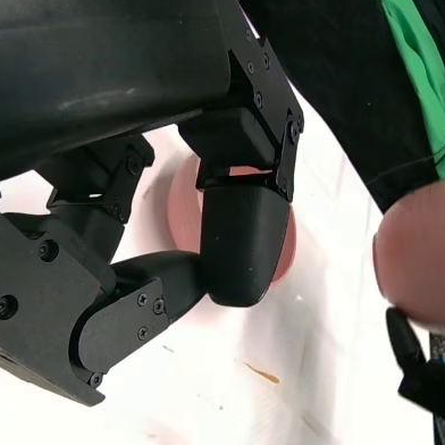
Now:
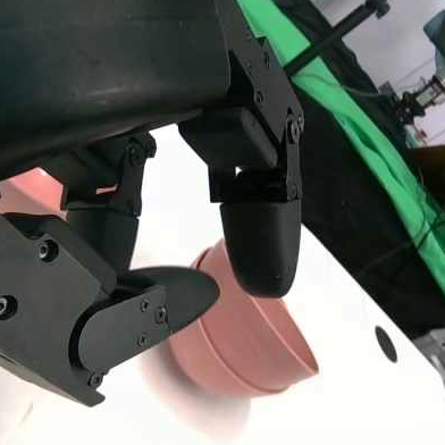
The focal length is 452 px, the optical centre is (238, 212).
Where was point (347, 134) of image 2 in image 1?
[392, 28]
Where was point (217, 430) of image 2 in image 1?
[200, 309]
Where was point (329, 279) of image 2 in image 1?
[339, 181]
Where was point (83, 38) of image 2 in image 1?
on the gripper
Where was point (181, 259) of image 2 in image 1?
hidden
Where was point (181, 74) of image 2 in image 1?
on the gripper
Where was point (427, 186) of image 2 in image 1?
out of view
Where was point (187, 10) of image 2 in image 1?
on the gripper
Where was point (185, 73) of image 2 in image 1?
on the gripper
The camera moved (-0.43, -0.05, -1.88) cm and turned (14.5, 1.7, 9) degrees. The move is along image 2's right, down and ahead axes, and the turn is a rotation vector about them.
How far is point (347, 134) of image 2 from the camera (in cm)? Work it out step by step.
Same point in image 1: (392, 28)
Lens distortion: small
With the camera's turn undone = (392, 28) rotated by (-14.5, -1.7, -9) degrees = (347, 133)
Shift in y = 133 - 134 = -1 px, too small to triangulate
Estimated depth ≈ 84.4 cm
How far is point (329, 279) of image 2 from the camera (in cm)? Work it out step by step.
Same point in image 1: (339, 181)
Lens distortion: small
With the camera's turn undone = (339, 181) rotated by (-14.5, -1.7, -9) degrees = (329, 281)
Shift in y = 281 - 279 = 2 px, too small to triangulate
Estimated depth ≈ 65.2 cm
